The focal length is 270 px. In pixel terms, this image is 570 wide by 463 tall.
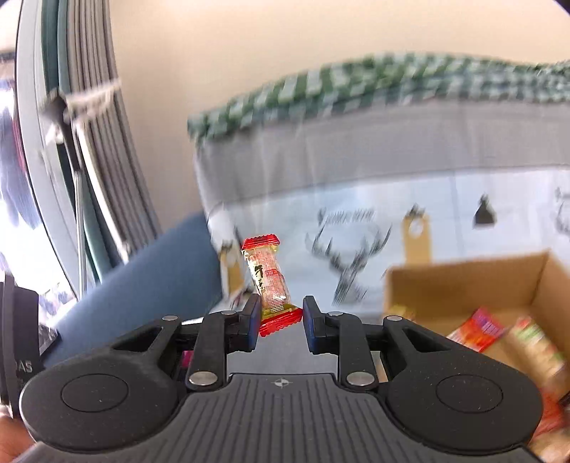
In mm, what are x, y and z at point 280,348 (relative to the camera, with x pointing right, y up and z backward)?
(-5, -185, -425)

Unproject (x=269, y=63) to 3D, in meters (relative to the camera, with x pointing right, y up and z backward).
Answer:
(-0.040, 0.535, -0.683)

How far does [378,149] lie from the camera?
21.17 inches

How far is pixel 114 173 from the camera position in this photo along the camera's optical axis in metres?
0.81

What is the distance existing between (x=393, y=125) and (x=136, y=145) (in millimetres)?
938

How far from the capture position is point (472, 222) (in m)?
0.47

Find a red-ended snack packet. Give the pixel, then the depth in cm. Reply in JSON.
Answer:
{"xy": [267, 278], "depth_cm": 15.5}

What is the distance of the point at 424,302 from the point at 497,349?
0.469 ft

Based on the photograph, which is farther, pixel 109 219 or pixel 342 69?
pixel 109 219

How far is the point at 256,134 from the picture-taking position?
2.011 feet

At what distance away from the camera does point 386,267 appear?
1.778ft

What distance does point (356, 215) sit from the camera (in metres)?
0.57

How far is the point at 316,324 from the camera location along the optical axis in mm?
101

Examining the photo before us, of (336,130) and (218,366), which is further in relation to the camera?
(336,130)

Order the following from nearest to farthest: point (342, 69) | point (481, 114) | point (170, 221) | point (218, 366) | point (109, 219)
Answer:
point (218, 366) < point (481, 114) < point (342, 69) < point (109, 219) < point (170, 221)

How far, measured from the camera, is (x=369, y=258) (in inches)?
21.92

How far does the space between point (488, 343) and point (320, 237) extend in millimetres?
415

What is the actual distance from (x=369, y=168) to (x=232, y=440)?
1.918ft
